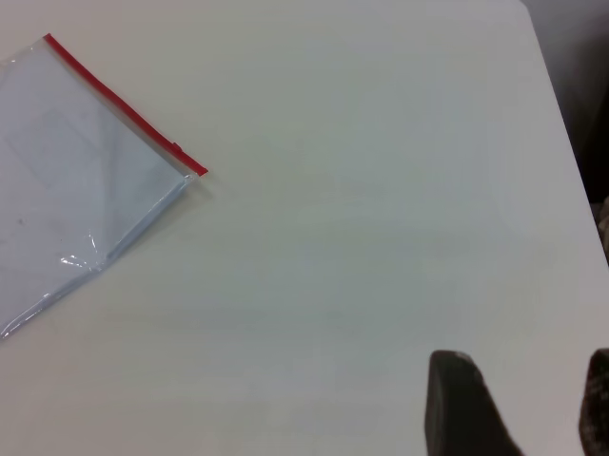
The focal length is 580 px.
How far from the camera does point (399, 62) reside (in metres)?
0.67

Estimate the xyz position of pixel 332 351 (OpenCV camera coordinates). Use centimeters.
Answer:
(2.8, 10.1, 49.1)

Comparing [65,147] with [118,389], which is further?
[65,147]

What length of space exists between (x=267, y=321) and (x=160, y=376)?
0.328ft

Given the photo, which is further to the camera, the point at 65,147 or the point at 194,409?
the point at 65,147

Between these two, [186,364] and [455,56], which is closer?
[186,364]

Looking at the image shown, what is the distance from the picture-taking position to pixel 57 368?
48.7 cm

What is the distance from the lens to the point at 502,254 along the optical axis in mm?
536

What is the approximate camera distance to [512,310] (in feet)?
1.66

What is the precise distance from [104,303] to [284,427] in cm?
19.4

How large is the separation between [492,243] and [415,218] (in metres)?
0.07

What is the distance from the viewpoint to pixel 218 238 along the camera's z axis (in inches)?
21.64

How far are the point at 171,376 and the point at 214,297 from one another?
0.08m

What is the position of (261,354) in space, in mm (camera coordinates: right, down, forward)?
(-32, 104, 491)

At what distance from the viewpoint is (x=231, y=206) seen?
22.41 inches

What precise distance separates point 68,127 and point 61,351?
0.25 metres

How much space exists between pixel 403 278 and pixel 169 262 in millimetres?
215

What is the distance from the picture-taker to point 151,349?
49.4cm

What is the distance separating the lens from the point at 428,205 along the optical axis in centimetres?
56.6

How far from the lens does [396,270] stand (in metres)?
0.53

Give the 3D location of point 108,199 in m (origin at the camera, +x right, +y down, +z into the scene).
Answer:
(-0.187, -0.033, 0.571)
